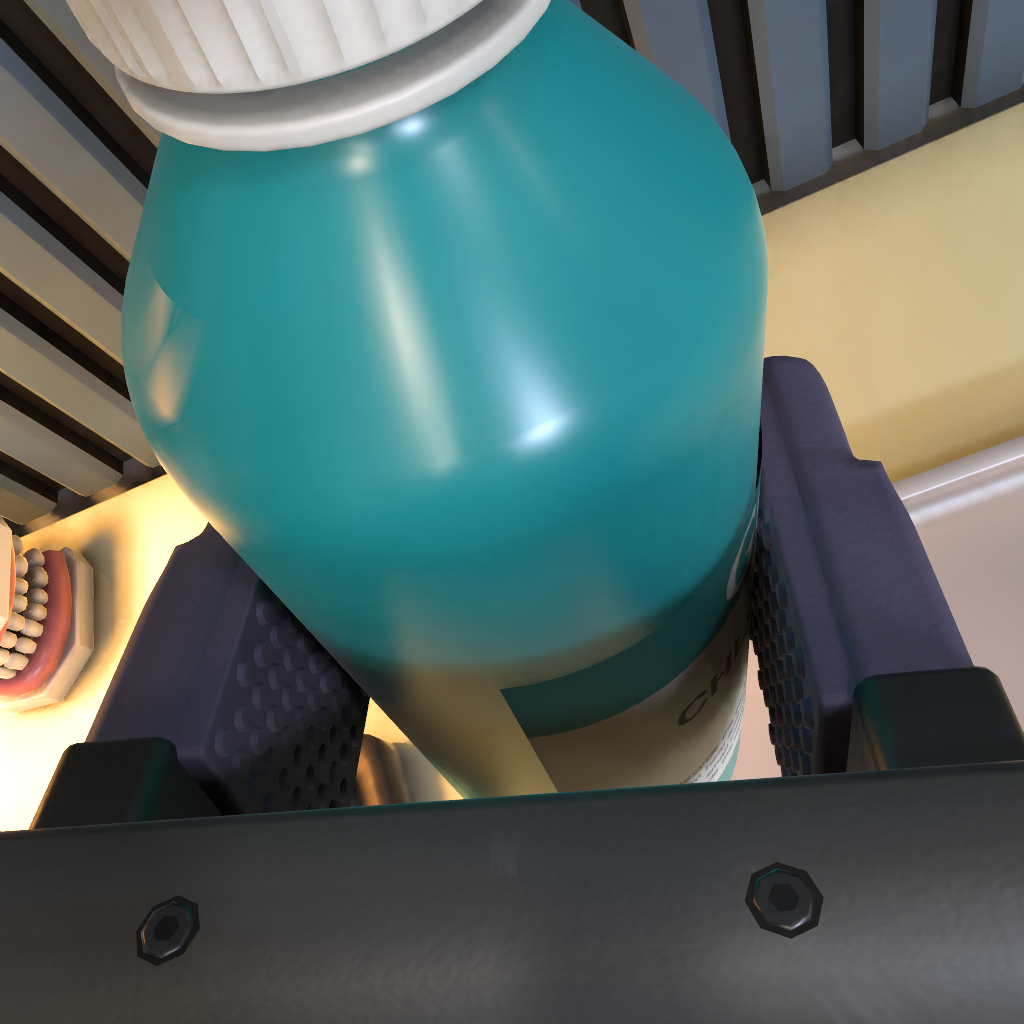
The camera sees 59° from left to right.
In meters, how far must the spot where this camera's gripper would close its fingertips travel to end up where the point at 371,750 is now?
0.232

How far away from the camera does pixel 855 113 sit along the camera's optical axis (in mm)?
383

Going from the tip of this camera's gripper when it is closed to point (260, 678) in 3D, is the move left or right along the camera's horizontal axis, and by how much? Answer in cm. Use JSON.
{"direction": "left", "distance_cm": 3.1}

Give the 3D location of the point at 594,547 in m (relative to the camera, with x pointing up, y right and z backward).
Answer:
(-0.003, 0.006, -0.068)

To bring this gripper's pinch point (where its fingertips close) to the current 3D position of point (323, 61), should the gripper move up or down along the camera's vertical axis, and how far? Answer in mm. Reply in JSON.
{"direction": "up", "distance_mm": 21}

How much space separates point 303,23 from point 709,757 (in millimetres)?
112

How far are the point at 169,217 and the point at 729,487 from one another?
49mm

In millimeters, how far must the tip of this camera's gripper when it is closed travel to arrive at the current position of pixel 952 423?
258

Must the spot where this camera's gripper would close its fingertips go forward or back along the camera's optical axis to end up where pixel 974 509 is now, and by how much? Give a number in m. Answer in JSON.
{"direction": "forward", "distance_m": 0.183}

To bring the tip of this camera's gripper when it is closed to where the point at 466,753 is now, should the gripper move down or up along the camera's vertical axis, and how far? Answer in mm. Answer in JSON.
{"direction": "down", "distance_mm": 31}

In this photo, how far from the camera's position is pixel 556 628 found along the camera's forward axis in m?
0.076

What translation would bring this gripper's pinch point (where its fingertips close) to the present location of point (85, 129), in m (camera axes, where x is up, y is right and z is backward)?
(0.126, -0.146, -0.170)

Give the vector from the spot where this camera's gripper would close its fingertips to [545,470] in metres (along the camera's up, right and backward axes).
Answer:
(0.000, -0.001, 0.071)

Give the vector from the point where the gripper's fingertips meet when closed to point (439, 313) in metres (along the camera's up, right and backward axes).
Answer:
(0.010, -0.008, 0.075)

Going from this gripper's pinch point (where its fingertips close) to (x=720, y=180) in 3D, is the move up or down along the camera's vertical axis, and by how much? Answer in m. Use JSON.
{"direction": "up", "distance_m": 0.022}

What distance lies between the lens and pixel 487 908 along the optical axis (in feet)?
0.202

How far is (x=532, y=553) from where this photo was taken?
65 mm

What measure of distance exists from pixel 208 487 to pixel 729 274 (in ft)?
0.134

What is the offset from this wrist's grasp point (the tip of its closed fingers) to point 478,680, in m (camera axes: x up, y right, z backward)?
(-0.018, -0.007, 0.048)

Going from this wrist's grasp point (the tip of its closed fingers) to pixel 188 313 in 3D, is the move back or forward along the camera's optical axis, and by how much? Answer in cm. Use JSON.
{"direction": "back", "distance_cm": 6.9}
